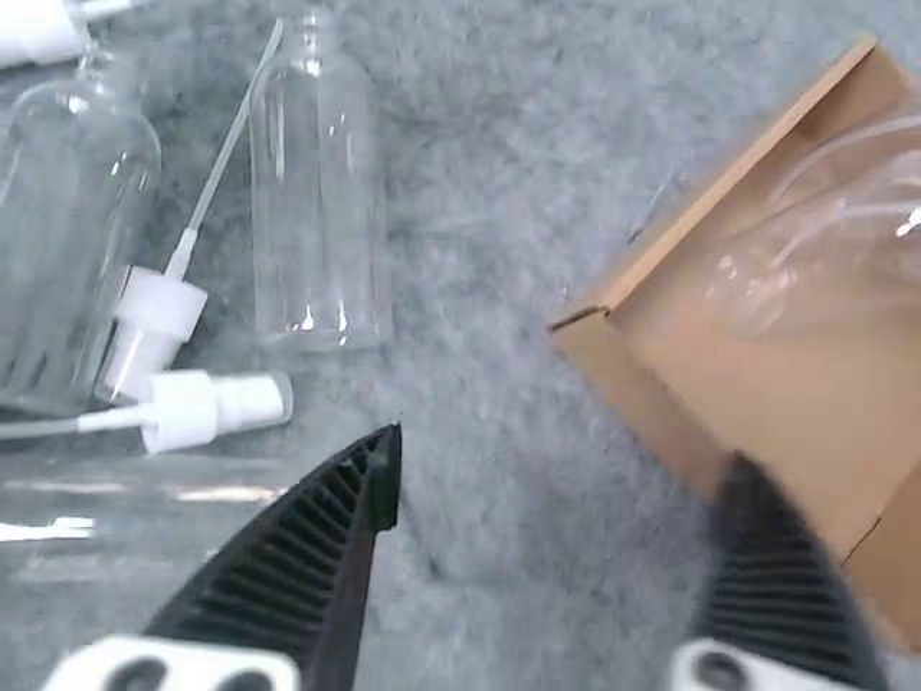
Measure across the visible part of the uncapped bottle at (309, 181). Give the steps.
Physical span ≈ 4.7 cm
Edges: (250, 185), (383, 177)
Span in the image = √((383 − 250)² + (185 − 177)²) = 133 px
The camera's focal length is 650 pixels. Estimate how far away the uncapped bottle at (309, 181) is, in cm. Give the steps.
Distance = focal length × physical span ÷ span in the image = 650 × 4.7 ÷ 133 = 23.0 cm
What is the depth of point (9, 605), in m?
0.20
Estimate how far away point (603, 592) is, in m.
0.24
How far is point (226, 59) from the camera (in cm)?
23.7
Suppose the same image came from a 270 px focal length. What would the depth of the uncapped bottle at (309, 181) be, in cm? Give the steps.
Distance = focal length × physical span ÷ span in the image = 270 × 4.7 ÷ 133 = 9.5 cm
